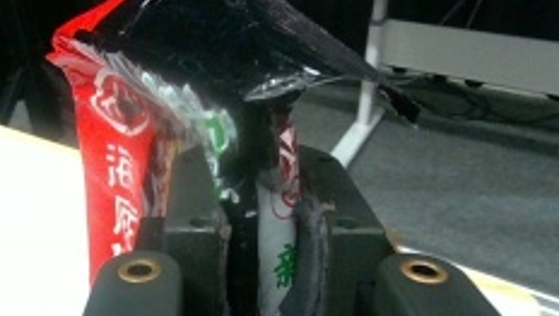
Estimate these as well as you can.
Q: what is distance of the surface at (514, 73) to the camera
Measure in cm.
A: 164.0 centimetres
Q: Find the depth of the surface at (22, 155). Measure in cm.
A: 60.3 centimetres
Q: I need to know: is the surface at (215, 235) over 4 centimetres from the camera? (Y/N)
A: Y
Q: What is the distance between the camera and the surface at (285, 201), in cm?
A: 8.7 centimetres
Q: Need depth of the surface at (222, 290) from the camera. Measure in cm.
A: 8.1 centimetres
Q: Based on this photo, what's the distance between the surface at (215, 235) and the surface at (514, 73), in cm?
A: 172.5 centimetres
